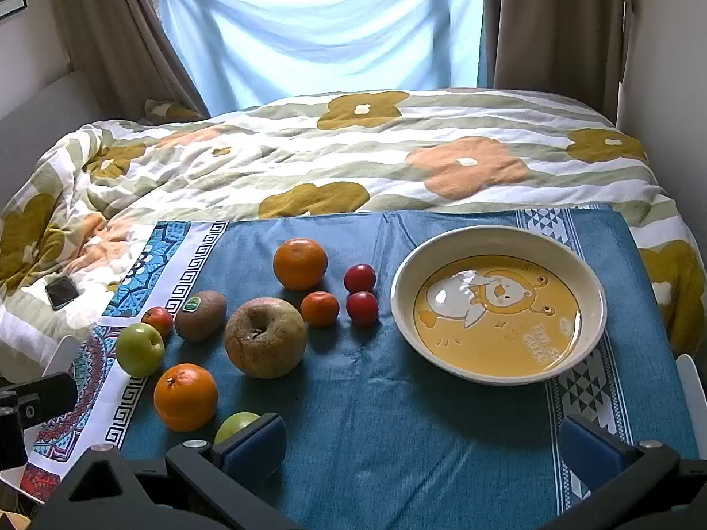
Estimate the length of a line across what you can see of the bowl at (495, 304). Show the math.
Actual span ≈ 19.9 cm
Edge pixels: (391, 305), (606, 305)
Span in the image = 606 − 391 = 215 px
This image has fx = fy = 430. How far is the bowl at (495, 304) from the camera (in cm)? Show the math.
Depth = focal length × actual span / span in the image = 430 × 19.9 / 215 = 39.8 cm
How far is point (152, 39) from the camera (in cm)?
120.0
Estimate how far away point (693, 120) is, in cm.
88.8
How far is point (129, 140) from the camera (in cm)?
118.8
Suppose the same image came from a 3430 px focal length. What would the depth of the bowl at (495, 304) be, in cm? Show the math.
Depth = focal length × actual span / span in the image = 3430 × 19.9 / 215 = 317.5 cm
